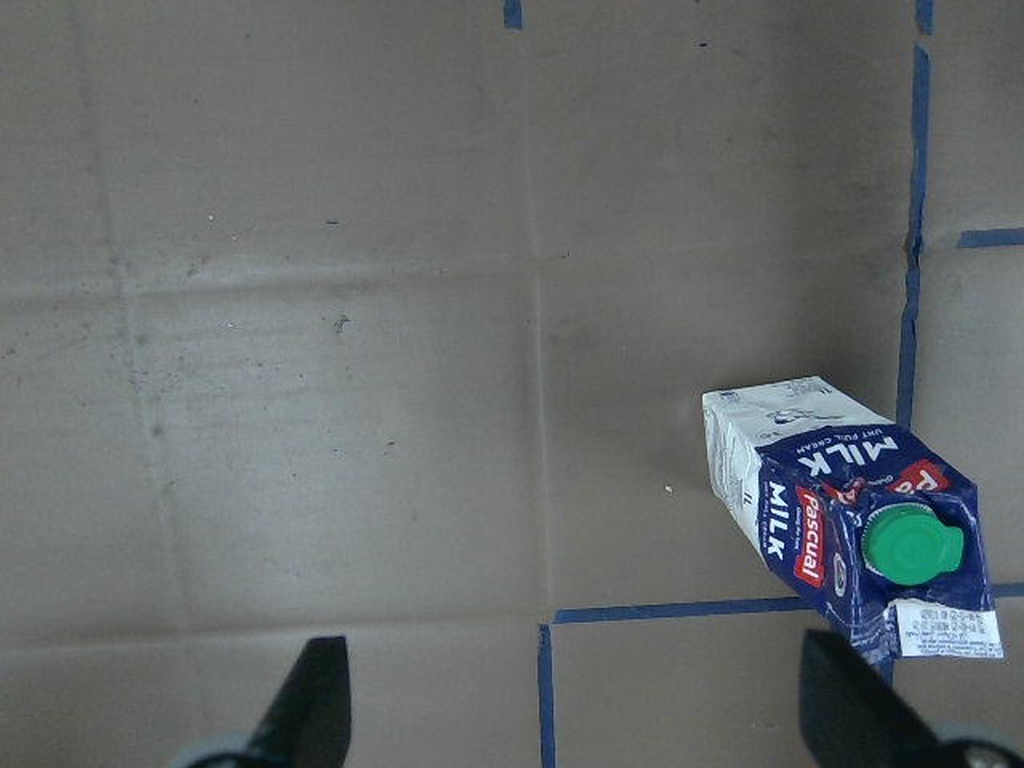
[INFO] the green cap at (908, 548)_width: 38 mm
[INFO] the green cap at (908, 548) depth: 290 mm
